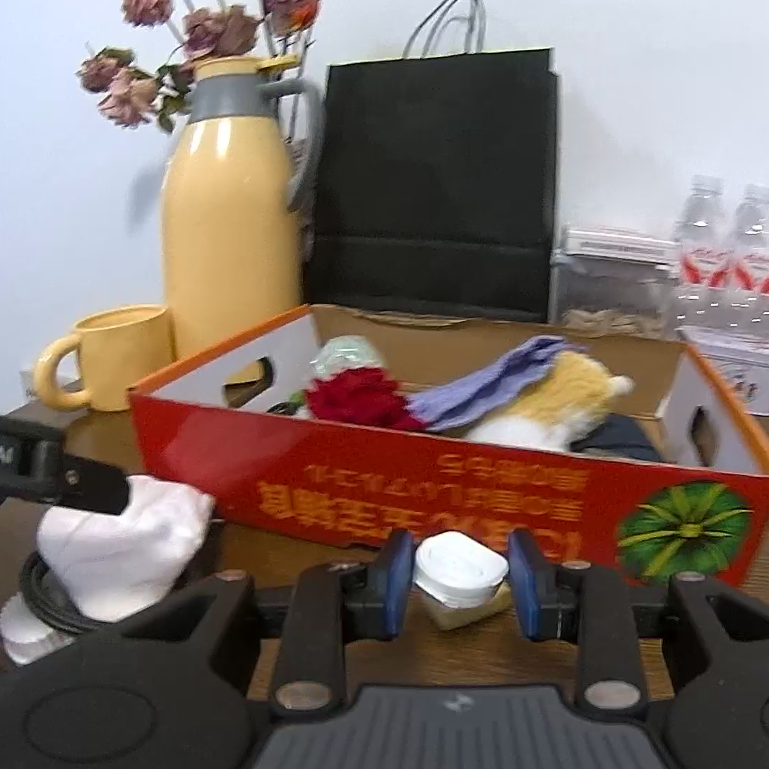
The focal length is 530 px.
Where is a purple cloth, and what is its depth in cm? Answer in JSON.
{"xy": [457, 402], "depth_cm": 26.4}
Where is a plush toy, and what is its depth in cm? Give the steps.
Position in the image: (559, 409)
Endpoints: (529, 387), (576, 440)
Apparent size = √((576 - 529)² + (440 - 387)²) = 71 px
True size ≈ 4.0 cm
Distance from the camera = focal length · true size / apparent size = 530 · 4.0 / 71 = 29.9 cm
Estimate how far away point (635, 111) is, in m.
0.494
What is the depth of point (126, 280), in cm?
77.2
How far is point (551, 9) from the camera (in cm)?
46.7
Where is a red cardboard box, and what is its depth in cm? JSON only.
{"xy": [328, 482], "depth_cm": 23.2}
